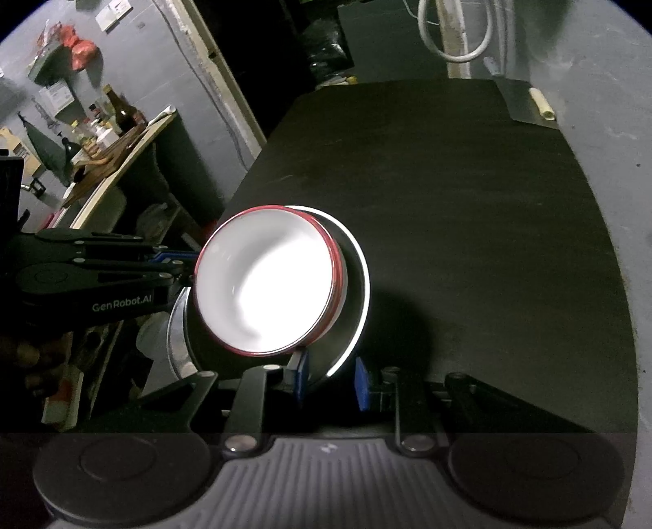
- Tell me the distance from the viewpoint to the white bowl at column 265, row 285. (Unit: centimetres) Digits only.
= 16.7
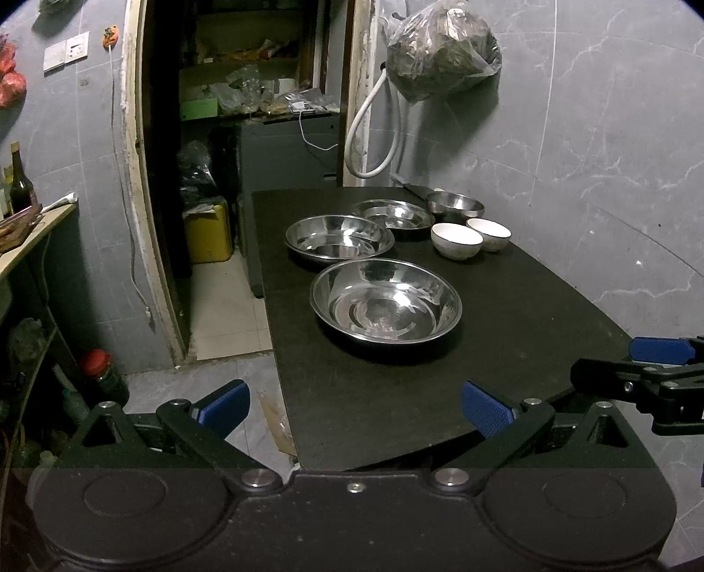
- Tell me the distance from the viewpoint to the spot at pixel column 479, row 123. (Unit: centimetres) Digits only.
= 63.2
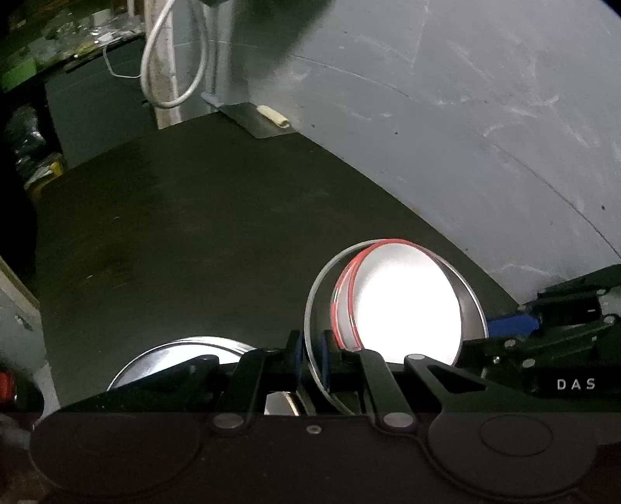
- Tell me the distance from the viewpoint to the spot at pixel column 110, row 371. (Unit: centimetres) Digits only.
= 19.9
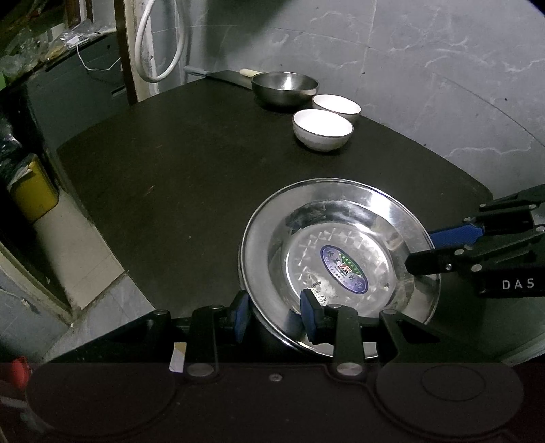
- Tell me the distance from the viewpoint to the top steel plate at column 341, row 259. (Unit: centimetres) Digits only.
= 20.2
